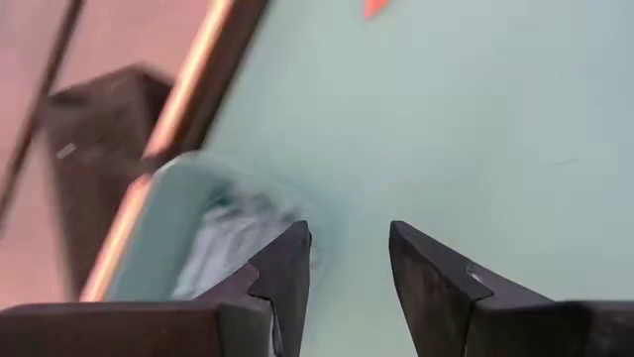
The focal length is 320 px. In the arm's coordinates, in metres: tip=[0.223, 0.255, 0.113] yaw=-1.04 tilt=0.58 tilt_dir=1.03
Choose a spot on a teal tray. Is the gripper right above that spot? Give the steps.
Teal tray: pixel (159, 228)
Where the gripper would land: (379, 236)
Gap right in the image ≈ -0.126 m
Gap up in the image ≈ 0.005 m
Image right, in the arm's axes = (cos(yaw), sin(yaw)) = (cos(-1.04), sin(-1.04)) = (0.506, -0.862)
Image up, in the arm's axes = (-sin(yaw), cos(yaw)) = (0.862, 0.506)
Move = gap right × image right + gap up × image up = -0.126 × (0.506, -0.862) + 0.005 × (0.862, 0.506) = (-0.059, 0.111) m
Target = tip + move = (0.223, 0.255) + (-0.059, 0.111) = (0.164, 0.366) m
Length of the move = √((-0.059)² + 0.111²) = 0.126 m
Lined up (within 0.02 m)? 0.126 ≥ 0.02, so no
